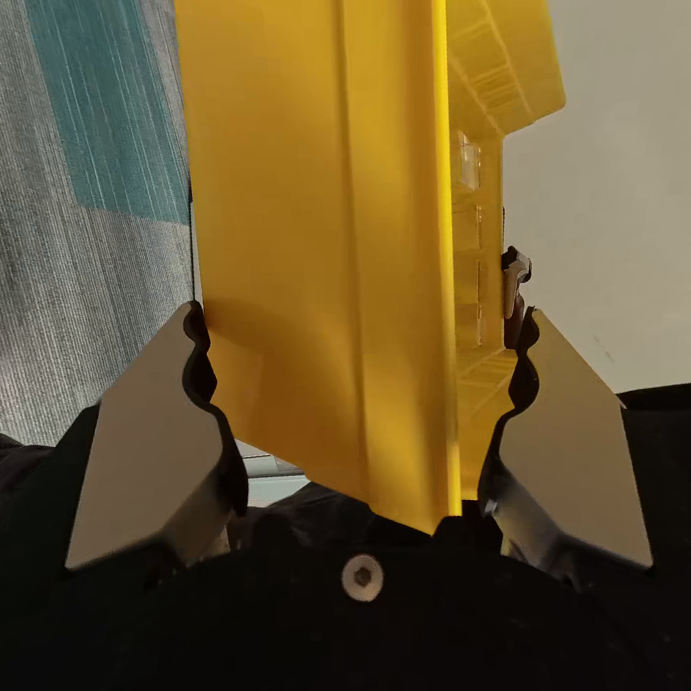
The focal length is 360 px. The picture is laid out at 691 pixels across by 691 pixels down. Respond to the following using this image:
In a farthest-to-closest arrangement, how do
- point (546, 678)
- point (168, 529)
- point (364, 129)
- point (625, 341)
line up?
point (625, 341) → point (364, 129) → point (168, 529) → point (546, 678)

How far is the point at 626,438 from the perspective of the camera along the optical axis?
0.239 feet

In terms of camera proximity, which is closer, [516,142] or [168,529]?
[168,529]

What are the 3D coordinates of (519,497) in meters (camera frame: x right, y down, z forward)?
(0.033, 0.028, 0.065)

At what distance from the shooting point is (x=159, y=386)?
93mm

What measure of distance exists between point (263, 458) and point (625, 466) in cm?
117.0

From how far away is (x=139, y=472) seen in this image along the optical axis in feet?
0.24

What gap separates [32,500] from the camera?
0.07m

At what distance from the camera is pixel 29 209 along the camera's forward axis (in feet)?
3.05

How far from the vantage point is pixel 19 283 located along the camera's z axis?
885mm

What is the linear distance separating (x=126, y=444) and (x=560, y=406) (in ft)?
0.32

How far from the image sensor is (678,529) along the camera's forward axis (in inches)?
2.26

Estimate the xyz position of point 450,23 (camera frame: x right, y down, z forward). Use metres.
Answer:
(0.055, -0.168, 0.177)

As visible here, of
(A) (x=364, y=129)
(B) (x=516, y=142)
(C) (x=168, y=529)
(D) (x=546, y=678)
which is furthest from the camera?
(B) (x=516, y=142)

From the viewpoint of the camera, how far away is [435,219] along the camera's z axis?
84mm

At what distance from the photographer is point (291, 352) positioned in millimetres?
115

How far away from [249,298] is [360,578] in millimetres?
92

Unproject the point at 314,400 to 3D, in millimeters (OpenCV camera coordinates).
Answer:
(-9, 17, 114)

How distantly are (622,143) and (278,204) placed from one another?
805mm

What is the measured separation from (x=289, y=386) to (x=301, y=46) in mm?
98

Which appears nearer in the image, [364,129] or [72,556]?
[72,556]

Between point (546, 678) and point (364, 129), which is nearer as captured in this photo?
point (546, 678)

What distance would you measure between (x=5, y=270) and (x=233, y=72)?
106.4cm
